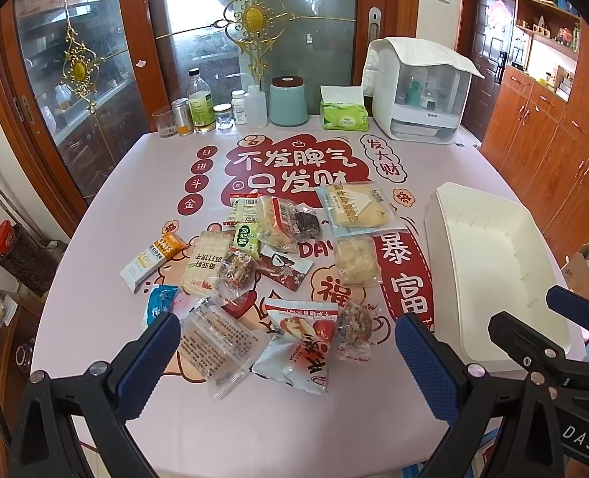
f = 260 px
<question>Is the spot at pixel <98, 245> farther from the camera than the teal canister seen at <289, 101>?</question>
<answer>no</answer>
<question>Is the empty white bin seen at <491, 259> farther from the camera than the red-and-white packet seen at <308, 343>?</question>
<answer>yes</answer>
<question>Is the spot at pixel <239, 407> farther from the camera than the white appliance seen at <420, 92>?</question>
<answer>no</answer>
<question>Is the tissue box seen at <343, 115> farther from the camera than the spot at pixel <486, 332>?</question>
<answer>yes</answer>
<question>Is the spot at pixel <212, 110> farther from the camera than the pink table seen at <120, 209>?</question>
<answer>yes</answer>
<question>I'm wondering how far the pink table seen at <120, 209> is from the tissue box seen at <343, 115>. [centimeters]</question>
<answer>61.2 cm</answer>
